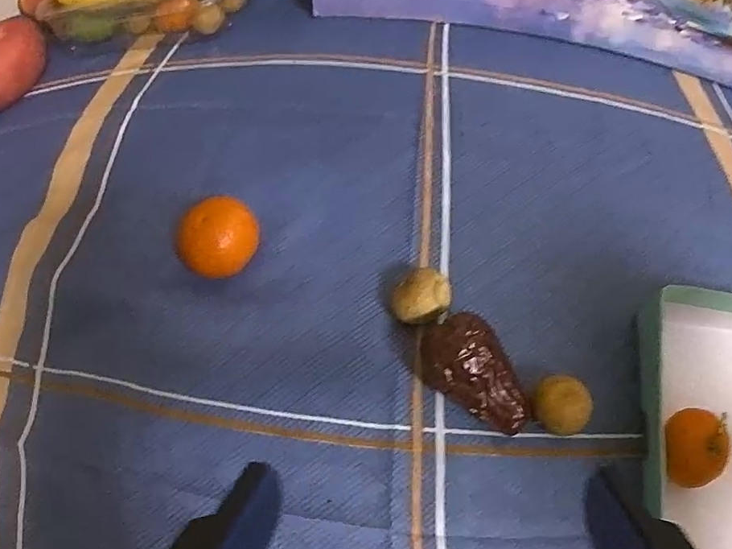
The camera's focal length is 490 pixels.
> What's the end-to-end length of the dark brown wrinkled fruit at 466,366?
Approx. 4.8 cm.
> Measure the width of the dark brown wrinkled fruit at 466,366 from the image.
Approx. 2.9 cm.
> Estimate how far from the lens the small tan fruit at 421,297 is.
Approx. 20.9 cm.
